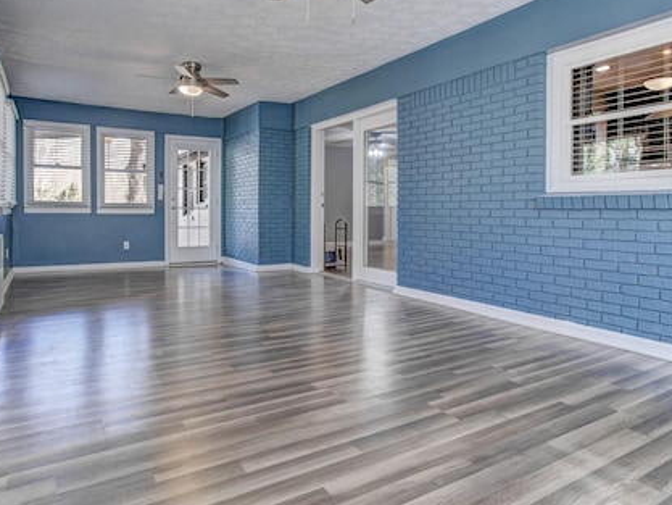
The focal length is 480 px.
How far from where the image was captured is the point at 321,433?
2.12 m

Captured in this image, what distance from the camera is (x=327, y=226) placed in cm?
996

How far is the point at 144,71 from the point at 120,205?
2.87 meters

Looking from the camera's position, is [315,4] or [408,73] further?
[408,73]

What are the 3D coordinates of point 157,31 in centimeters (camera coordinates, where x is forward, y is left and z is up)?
(444, 171, 211)

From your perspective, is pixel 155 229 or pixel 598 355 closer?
pixel 598 355

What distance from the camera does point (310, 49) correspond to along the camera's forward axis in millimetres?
5020

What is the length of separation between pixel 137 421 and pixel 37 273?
617 cm

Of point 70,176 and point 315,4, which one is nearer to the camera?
point 315,4

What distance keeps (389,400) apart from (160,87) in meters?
5.68

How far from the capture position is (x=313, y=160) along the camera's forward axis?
24.3 ft

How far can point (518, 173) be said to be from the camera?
4138mm

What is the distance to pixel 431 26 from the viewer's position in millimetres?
4405

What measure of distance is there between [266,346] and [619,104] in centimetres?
311

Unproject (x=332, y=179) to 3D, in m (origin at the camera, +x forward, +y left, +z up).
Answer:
(10.35, 0.08, 1.59)

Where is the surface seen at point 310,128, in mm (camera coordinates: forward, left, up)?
(7325, 407, 1926)

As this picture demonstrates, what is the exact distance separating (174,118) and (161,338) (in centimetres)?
569

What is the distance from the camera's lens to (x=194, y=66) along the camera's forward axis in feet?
17.0

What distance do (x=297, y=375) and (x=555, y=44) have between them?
3.19 m

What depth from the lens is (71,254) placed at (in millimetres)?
7550

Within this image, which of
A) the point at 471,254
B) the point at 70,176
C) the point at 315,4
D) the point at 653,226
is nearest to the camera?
the point at 653,226

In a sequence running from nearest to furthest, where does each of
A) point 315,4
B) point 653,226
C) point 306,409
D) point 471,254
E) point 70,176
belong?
point 306,409 → point 653,226 → point 315,4 → point 471,254 → point 70,176

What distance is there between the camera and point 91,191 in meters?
7.64
